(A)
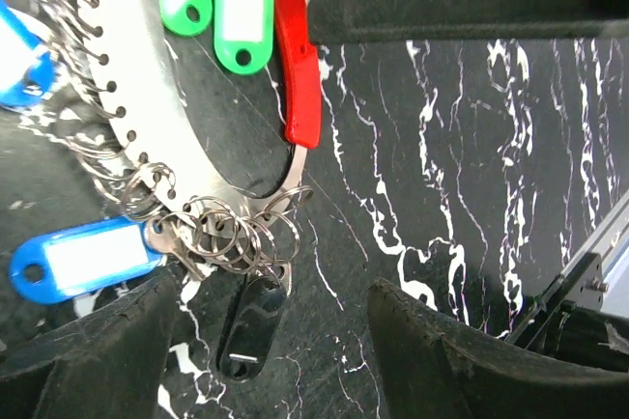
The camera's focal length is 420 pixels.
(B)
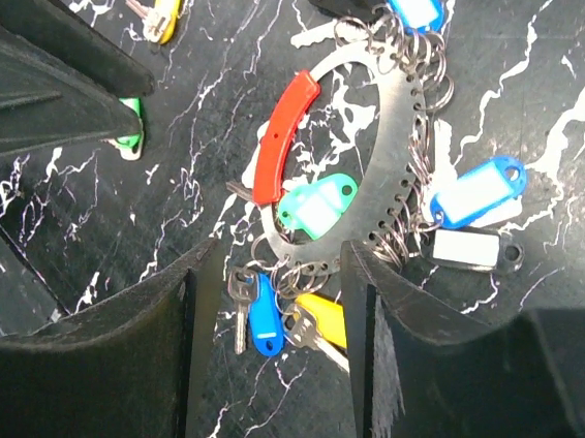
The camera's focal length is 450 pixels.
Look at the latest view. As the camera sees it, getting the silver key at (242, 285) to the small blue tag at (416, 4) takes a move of 9.7 cm to the right, 15.7 cm up and 3.4 cm back.
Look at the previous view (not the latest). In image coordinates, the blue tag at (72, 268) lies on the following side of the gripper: left.
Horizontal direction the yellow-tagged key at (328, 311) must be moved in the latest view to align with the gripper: left.
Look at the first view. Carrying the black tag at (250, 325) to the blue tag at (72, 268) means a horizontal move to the left in the frame.
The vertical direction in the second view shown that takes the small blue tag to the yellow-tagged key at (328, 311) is down.
